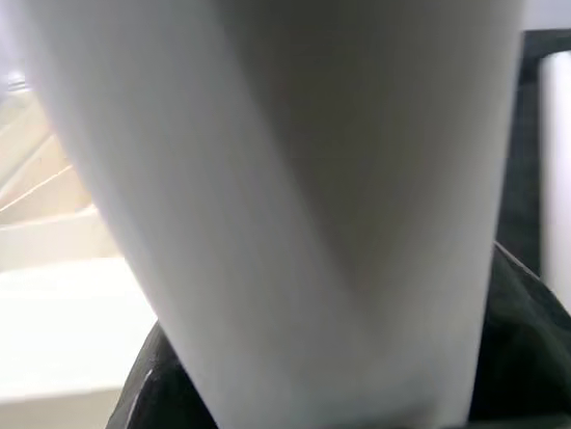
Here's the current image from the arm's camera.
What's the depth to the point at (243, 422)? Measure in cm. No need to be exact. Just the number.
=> 6
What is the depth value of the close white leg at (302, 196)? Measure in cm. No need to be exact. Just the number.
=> 5
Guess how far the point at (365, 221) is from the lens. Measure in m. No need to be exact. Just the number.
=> 0.05
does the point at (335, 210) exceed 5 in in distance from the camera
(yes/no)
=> No.
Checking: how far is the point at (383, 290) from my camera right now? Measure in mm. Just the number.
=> 57
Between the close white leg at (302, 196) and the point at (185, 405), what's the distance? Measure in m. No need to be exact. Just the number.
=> 0.04
